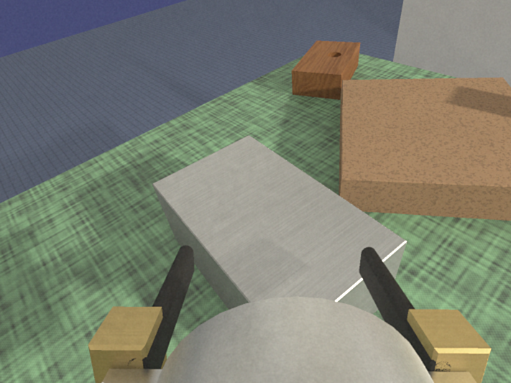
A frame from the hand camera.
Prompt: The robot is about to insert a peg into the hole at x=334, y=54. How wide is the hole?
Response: 21 mm

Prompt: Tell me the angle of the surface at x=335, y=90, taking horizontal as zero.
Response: 90°

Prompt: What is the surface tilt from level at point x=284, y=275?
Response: 0°

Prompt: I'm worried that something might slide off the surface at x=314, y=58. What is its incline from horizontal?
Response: 0°

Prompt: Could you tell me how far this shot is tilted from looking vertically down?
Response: 47°

